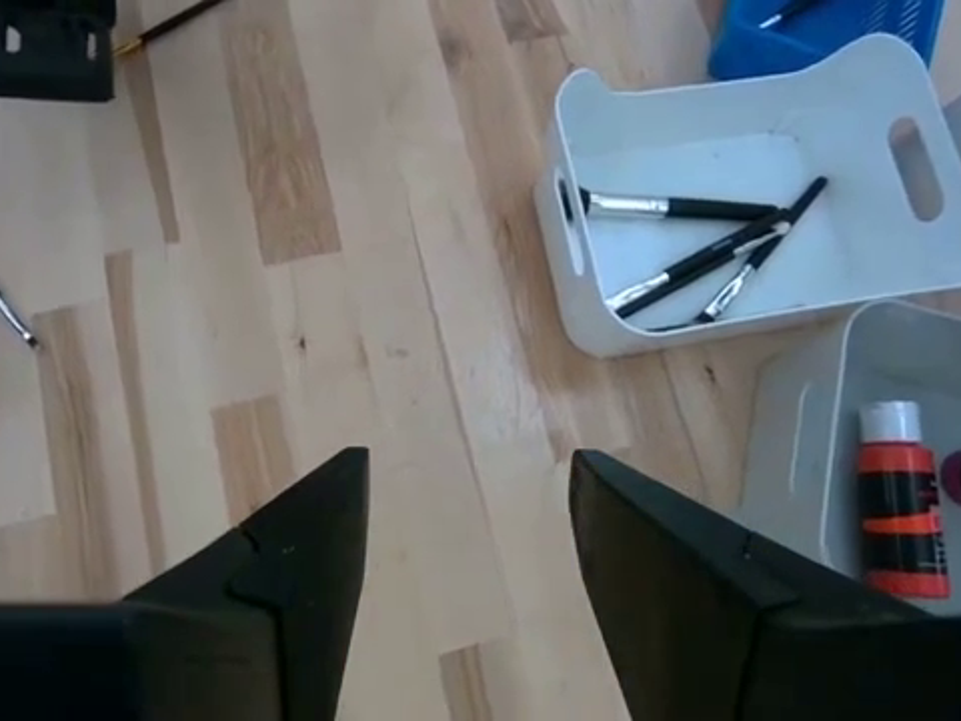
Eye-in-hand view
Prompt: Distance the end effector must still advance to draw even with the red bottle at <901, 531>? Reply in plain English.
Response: Along the gripper's pointing direction, the red bottle at <901, 531> lies ahead of the fingertips by 0.181 metres.

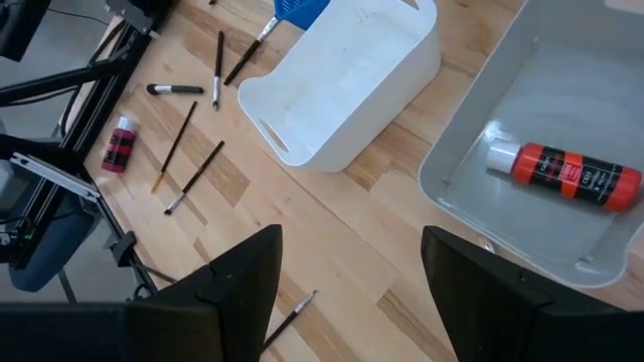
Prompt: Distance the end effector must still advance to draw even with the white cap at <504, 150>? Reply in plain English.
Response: Along the gripper's pointing direction, the white cap at <504, 150> lies ahead of the fingertips by 0.176 metres.

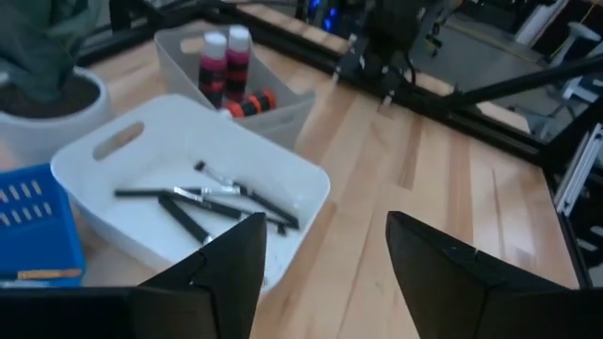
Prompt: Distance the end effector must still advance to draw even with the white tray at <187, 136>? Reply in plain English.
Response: Along the gripper's pointing direction, the white tray at <187, 136> lies ahead of the fingertips by 0.234 metres.

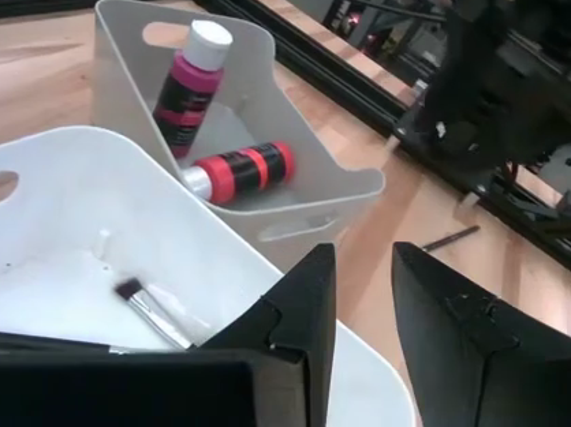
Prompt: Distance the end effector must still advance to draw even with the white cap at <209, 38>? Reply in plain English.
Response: Along the gripper's pointing direction, the white cap at <209, 38> lies ahead of the fingertips by 0.190 metres.

